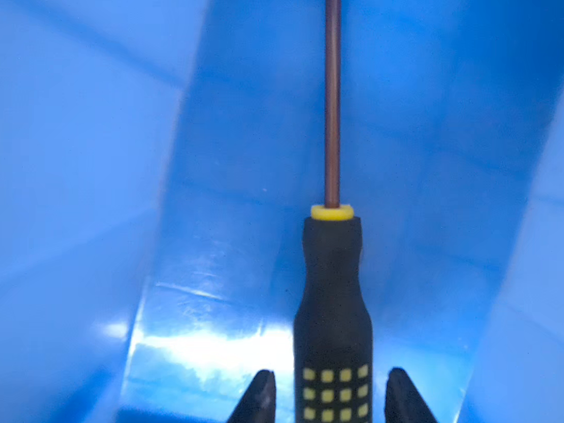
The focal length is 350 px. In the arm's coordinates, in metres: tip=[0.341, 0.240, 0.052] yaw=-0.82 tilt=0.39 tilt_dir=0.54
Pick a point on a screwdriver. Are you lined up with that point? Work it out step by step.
Screwdriver: pixel (333, 330)
Going straight down, the gripper lands at: (324, 379)
Gap right in the image ≈ 0.003 m
Gap up in the image ≈ 0.012 m
Image right, in the arm's axes = (cos(yaw), sin(yaw)) = (cos(-0.82), sin(-0.82)) = (0.682, -0.731)
Image up, in the arm's axes = (-sin(yaw), cos(yaw)) = (0.731, 0.682)
Move = gap right × image right + gap up × image up = 0.003 × (0.682, -0.731) + 0.012 × (0.731, 0.682) = (0.011, 0.006) m
Target = tip + move = (0.341, 0.240) + (0.011, 0.006) = (0.352, 0.246) m
Length of the move = √(0.011² + 0.006²) = 0.013 m
Lined up (within 0.02 m)? 0.013 < 0.02, so yes
